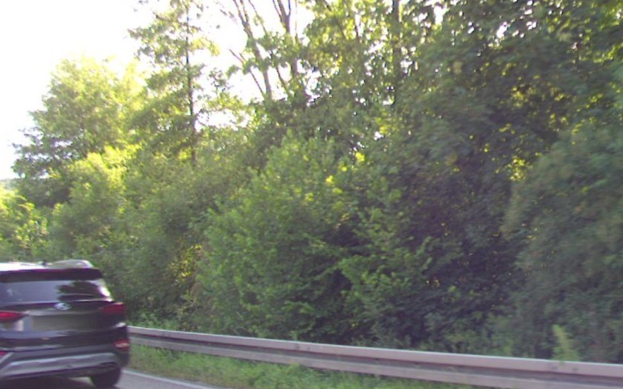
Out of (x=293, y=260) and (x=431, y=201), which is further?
(x=293, y=260)

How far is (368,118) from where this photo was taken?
1491 cm

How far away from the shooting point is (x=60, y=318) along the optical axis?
790 centimetres

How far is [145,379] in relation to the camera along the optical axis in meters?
8.36

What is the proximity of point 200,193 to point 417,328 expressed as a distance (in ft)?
30.9

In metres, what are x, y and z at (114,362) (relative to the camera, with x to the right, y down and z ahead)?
(-2.01, 1.71, 8.03)

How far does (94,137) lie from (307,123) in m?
28.8

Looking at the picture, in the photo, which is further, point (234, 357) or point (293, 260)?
point (293, 260)

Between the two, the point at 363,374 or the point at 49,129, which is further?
the point at 49,129

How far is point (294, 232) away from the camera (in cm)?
1199

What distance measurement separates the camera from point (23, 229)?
3262 cm

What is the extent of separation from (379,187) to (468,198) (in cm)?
156

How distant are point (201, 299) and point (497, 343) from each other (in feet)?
24.5

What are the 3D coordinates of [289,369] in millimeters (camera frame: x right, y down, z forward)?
(-281, 2208, 9612)

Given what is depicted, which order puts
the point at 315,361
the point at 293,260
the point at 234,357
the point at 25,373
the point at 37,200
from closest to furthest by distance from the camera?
the point at 25,373 → the point at 315,361 → the point at 234,357 → the point at 293,260 → the point at 37,200

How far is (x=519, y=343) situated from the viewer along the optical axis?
8.96 meters

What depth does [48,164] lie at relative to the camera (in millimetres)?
41810

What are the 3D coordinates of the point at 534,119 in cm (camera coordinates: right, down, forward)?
(279, -94, 902)

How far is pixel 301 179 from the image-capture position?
12679 millimetres

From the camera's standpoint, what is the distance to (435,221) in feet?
39.1

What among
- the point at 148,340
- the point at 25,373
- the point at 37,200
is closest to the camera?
the point at 25,373

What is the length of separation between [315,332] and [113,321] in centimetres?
421

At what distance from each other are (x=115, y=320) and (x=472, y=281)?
663 centimetres
